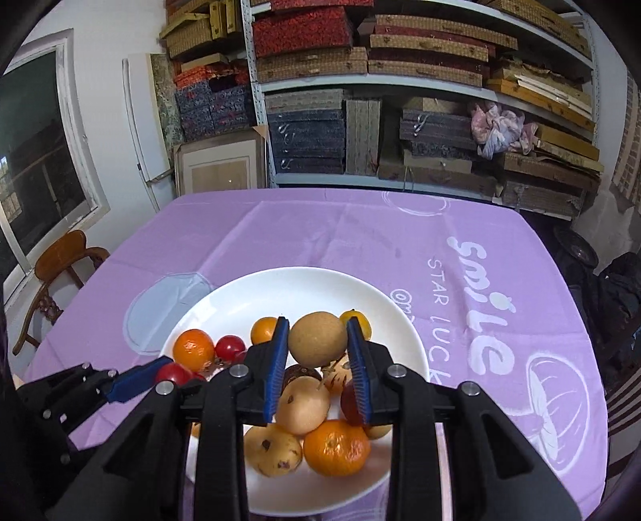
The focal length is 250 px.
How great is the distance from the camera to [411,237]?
0.39 metres

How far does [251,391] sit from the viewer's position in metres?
0.07

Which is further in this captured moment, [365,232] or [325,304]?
[365,232]

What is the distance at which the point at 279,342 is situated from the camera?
10.2 cm

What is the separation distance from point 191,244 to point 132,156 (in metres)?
1.14

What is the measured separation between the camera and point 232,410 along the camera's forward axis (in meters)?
0.06

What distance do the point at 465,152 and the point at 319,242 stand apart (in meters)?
1.01

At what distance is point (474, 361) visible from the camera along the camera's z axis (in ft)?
0.69

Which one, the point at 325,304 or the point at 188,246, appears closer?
the point at 325,304

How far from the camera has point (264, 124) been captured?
1.11 meters

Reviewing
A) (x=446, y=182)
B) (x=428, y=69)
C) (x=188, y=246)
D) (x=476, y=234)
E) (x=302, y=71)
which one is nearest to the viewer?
(x=476, y=234)

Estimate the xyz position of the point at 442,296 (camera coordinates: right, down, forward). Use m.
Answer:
(0.162, 0.042, 0.286)

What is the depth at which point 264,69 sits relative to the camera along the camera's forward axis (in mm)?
895

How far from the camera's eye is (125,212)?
106.1 cm

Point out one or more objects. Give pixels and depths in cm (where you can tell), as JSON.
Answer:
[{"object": "round tan fruit", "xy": [317, 340], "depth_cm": 11.2}, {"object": "plate", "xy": [305, 285], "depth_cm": 28.8}, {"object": "wooden chair", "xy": [60, 261]}, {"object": "purple tablecloth", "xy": [361, 241], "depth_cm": 39.2}]

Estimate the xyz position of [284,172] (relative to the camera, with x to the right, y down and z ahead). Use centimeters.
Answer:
(-17.7, -50.6, 128.8)

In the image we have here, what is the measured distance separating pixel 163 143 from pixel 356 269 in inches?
59.43

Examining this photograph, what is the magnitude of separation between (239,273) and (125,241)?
0.41m
